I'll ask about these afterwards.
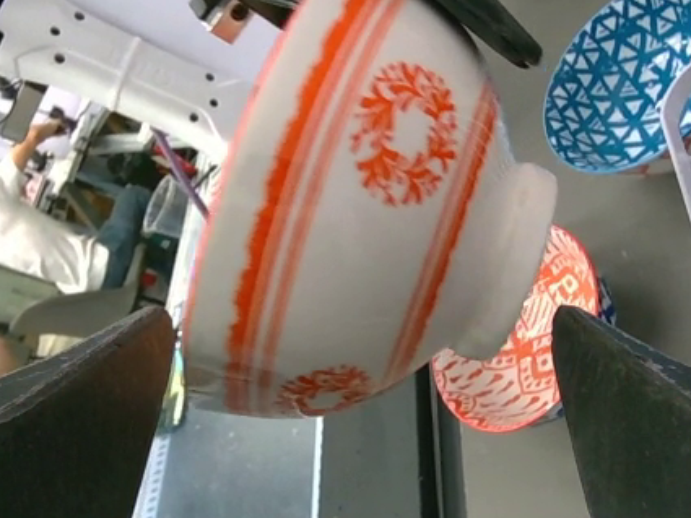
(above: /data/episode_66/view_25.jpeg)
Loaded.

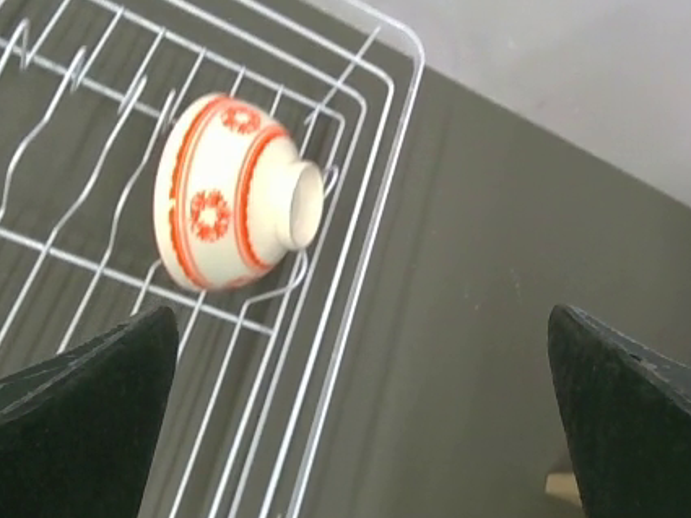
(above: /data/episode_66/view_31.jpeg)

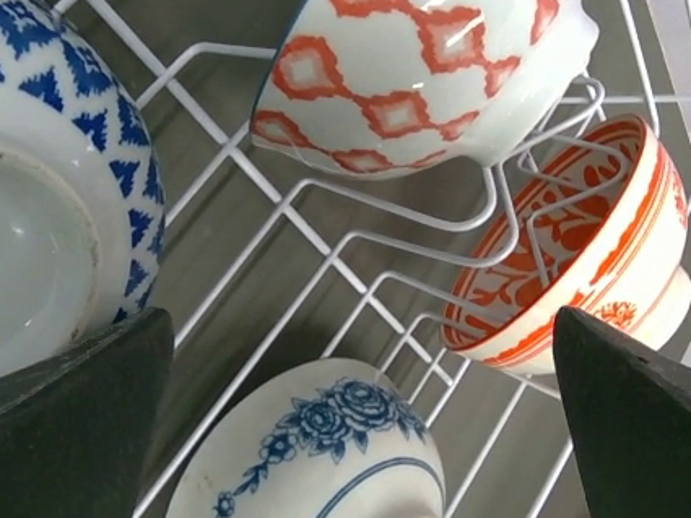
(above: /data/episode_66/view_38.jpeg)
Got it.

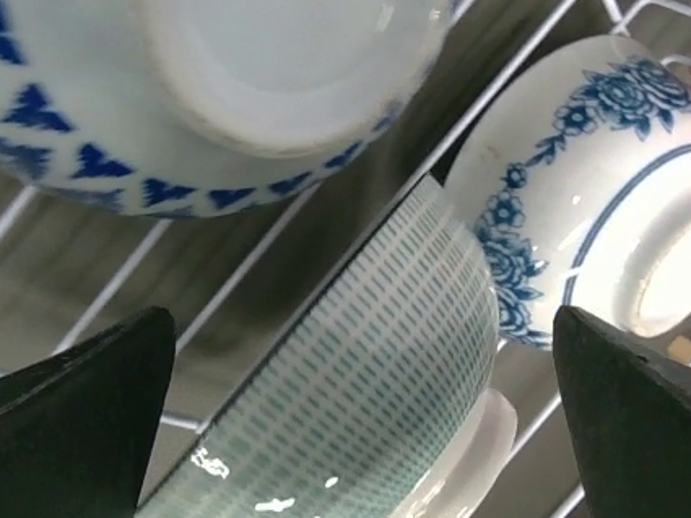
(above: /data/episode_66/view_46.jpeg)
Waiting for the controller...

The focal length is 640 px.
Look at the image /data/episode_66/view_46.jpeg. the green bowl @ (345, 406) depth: 14 cm
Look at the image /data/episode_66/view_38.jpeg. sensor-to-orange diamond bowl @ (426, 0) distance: 12 cm
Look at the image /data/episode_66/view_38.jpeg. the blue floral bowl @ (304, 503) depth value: 20 cm
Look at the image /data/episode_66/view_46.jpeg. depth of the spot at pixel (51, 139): 10 cm
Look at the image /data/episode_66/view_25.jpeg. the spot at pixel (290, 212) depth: 10 cm
